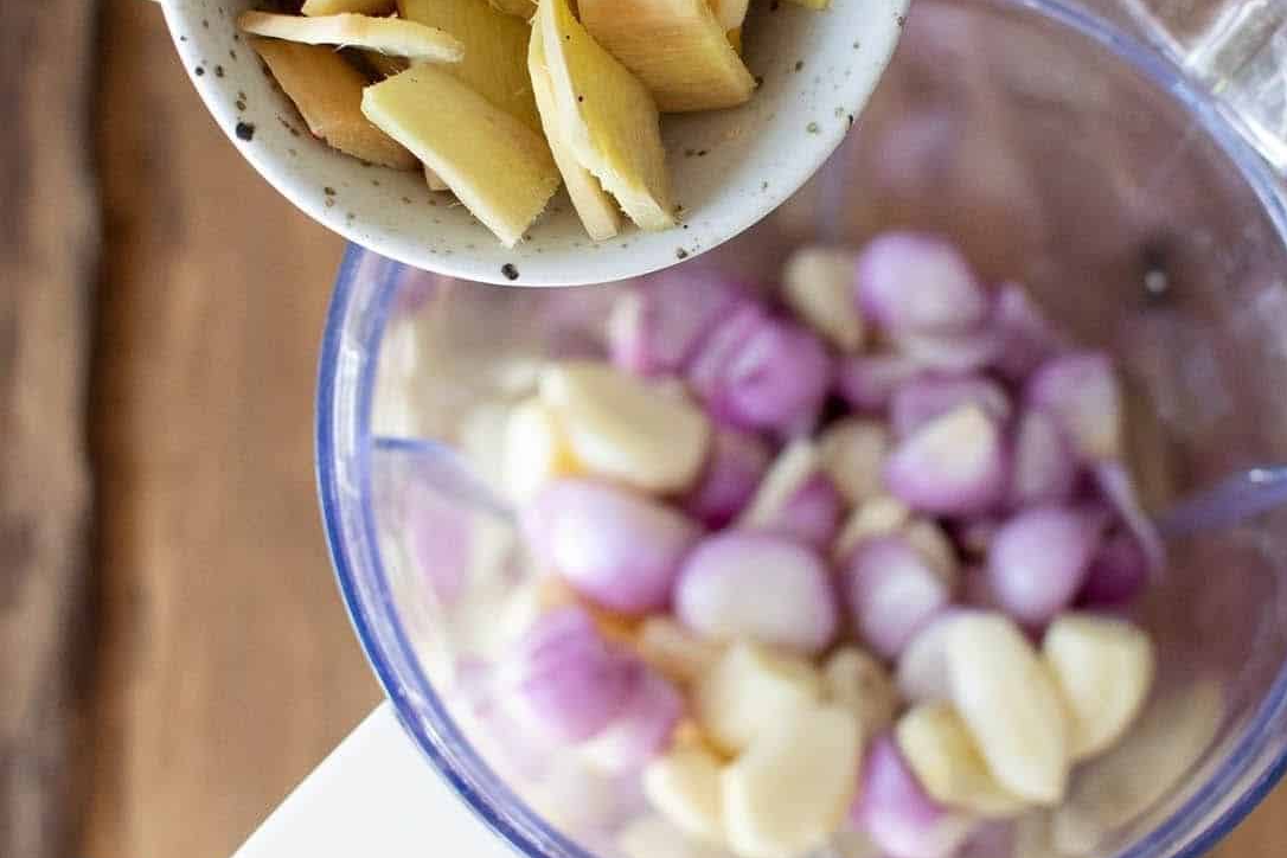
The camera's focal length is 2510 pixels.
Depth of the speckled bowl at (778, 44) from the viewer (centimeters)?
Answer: 30.8
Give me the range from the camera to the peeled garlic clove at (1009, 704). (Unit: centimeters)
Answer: 36.7
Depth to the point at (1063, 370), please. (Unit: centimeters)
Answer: 39.8
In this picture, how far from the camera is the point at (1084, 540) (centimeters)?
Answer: 38.3
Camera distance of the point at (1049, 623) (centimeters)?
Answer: 38.1
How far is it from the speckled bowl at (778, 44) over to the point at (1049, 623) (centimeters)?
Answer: 11.9
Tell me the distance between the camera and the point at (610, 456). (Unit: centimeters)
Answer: 38.1
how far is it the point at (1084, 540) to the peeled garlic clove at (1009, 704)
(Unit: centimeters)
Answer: 3.0
